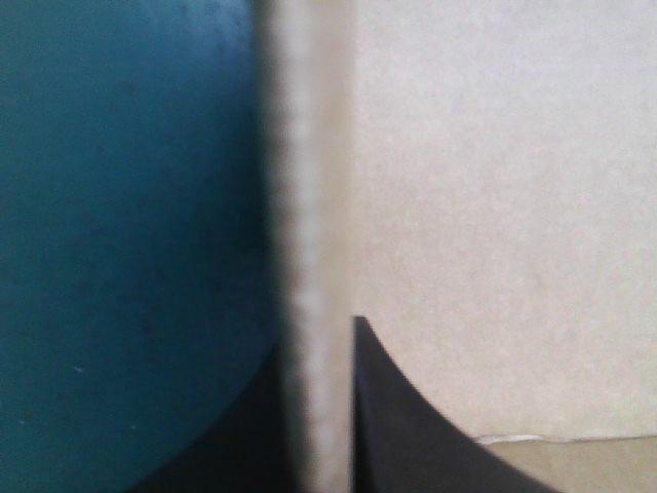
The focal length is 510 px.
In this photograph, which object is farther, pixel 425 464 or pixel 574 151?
pixel 574 151

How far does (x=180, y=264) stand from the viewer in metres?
0.164

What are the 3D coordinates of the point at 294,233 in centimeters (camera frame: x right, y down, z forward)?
(-1.0, 0.4, 17.0)

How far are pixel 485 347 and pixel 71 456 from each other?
152mm

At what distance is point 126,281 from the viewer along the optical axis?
16.3 centimetres

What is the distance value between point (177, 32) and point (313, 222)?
0.071 m

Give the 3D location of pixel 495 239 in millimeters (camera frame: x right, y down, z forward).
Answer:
(60, 7, 179)

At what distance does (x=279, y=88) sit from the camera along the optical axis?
155mm

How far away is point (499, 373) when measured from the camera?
0.635 ft

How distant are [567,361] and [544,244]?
5.0 cm

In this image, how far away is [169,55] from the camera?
0.146 metres

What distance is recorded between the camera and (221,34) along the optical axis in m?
0.146

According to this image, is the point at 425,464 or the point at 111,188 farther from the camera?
the point at 111,188

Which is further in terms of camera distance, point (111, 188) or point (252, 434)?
point (111, 188)

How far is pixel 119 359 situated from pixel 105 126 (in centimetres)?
7.7

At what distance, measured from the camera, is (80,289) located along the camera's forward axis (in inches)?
6.38

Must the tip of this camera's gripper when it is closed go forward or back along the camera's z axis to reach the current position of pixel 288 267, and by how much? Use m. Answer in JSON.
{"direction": "forward", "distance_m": 0.052}

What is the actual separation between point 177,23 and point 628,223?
0.541 ft

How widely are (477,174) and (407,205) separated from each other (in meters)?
0.026

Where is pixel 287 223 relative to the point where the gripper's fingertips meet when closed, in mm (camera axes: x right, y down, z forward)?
(-14, -31, 48)

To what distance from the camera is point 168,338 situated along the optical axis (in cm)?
17.1

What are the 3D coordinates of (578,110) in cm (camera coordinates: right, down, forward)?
(8.4, -3.7, 17.0)

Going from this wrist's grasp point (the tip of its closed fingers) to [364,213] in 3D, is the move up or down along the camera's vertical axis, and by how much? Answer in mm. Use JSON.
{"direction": "up", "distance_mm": 34}

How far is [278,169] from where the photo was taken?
16.3 centimetres

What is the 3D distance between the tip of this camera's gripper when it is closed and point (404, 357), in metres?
0.074
